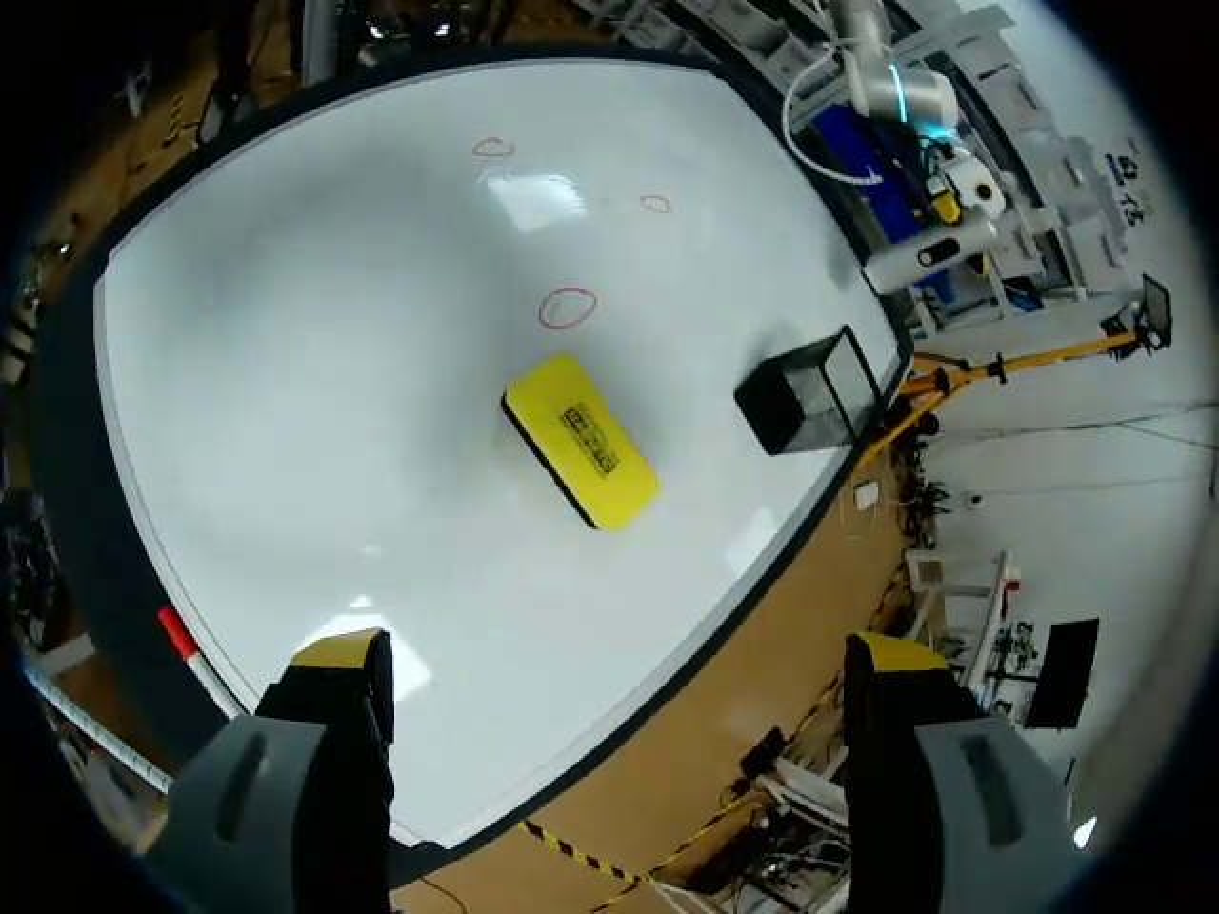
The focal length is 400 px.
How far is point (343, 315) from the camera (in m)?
0.199
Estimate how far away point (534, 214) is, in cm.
26.4
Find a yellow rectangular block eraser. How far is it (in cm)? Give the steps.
Location: (557, 408)
Endpoints: (531, 371), (632, 517)
Size in pixels = √((632 - 531)² + (517 - 371)²) = 178 px
Real size ≈ 10.8 cm
Depth = focal length · real size / size in pixels = 400 · 10.8 / 178 = 24.3 cm
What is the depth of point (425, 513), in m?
0.218
